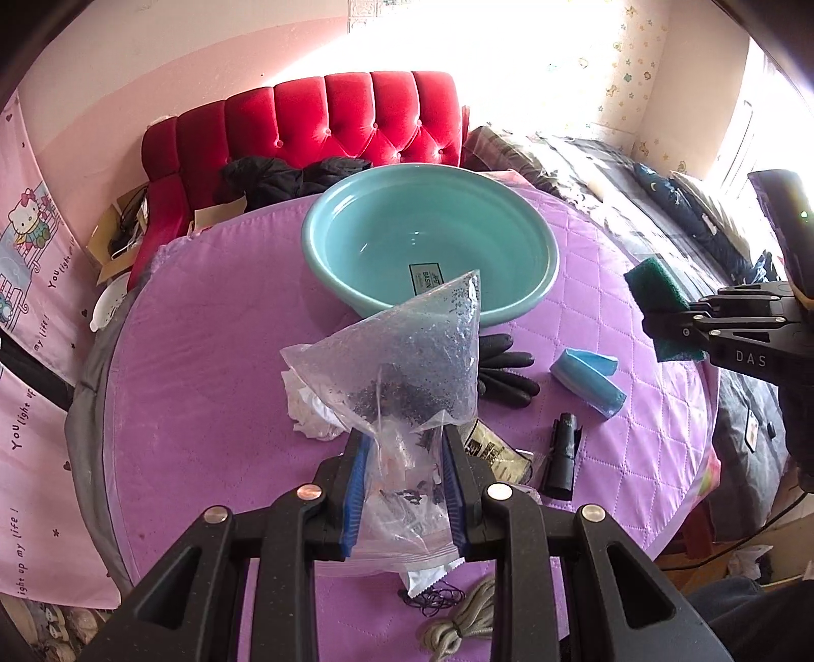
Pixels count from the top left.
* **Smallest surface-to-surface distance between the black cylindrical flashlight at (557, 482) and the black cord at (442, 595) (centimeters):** 11
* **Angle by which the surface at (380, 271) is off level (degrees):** 10
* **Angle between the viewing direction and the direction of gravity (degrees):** 35
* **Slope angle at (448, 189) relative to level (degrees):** 67
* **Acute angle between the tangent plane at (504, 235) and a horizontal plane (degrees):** 79
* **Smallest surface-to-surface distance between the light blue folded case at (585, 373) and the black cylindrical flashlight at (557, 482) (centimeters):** 3
